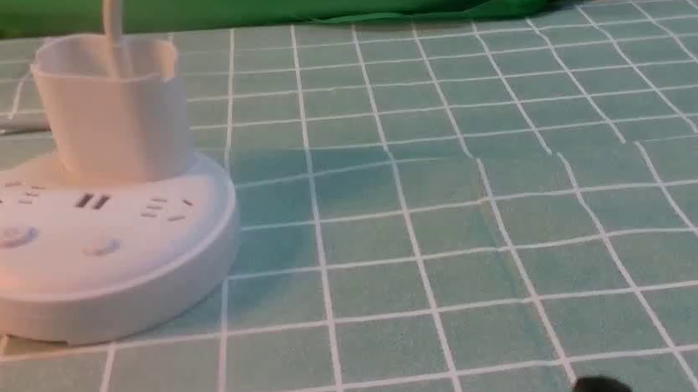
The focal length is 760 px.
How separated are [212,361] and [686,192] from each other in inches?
10.59

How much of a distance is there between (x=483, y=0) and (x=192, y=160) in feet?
1.080

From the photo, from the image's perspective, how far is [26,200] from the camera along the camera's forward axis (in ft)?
1.250

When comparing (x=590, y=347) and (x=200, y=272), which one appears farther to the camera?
(x=200, y=272)

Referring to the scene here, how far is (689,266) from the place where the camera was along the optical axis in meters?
0.364

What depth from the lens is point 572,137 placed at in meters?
0.471

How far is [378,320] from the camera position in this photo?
1.135 feet

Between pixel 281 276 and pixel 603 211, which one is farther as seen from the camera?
pixel 603 211

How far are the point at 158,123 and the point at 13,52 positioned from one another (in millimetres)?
282

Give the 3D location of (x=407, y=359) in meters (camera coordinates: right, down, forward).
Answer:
(0.025, 0.070, 0.325)

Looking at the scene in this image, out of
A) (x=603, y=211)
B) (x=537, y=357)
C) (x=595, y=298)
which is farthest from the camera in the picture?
(x=603, y=211)

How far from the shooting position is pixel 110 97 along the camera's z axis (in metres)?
0.369

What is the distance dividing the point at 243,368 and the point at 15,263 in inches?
4.33

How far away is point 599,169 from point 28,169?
1.019 feet

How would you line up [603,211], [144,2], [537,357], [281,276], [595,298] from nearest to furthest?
[537,357]
[595,298]
[281,276]
[603,211]
[144,2]

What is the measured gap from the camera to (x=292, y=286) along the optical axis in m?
0.369

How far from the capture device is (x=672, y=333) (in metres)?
0.329

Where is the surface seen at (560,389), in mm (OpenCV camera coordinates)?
(87, 80, 307)

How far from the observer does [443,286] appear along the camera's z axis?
363mm

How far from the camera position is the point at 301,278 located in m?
0.372

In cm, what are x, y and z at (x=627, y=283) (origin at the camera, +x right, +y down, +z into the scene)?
(13.3, 4.2, 35.7)

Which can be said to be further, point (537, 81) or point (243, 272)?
point (537, 81)

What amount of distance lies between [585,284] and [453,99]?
0.197m
